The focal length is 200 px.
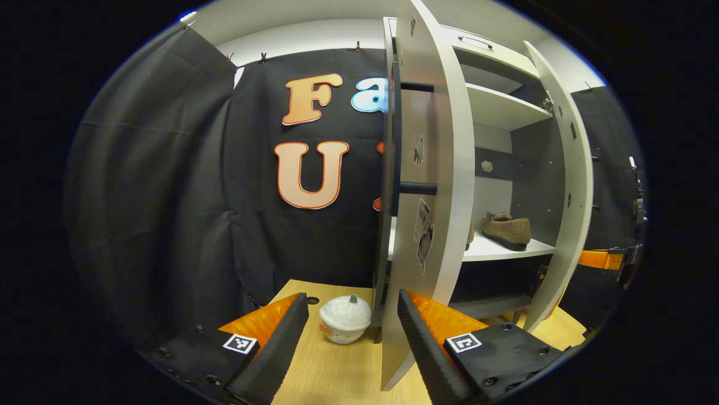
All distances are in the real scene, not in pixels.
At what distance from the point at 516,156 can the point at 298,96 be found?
3.193ft

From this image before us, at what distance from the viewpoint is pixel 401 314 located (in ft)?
0.402

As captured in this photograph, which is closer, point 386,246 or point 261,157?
point 386,246

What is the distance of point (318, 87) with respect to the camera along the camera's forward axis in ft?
2.427

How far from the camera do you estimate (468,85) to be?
0.360 m

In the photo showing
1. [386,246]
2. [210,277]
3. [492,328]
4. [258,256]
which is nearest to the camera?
[492,328]

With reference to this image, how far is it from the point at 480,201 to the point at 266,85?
1142mm

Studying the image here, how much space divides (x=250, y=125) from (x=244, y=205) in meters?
0.436

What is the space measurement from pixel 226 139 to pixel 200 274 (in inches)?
27.32

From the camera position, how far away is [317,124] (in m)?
0.755

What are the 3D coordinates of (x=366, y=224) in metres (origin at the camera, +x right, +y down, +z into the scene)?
(0.029, 0.105, 0.803)

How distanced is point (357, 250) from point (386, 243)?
0.491m

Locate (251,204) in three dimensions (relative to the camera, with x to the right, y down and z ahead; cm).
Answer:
(-49.3, 0.6, 79.8)

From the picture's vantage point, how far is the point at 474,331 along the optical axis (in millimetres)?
67

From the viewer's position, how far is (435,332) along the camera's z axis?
78mm

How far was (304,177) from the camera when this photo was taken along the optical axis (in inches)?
30.99

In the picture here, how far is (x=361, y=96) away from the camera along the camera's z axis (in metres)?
0.717

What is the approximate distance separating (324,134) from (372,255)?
0.618 metres

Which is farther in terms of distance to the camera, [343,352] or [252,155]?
[252,155]

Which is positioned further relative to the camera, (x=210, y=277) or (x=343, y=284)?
(x=343, y=284)

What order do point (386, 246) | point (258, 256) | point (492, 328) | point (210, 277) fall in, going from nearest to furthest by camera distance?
point (492, 328)
point (386, 246)
point (210, 277)
point (258, 256)

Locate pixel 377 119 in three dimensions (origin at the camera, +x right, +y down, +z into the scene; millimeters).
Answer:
(76, -387, 738)

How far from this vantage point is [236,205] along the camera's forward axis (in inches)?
29.84
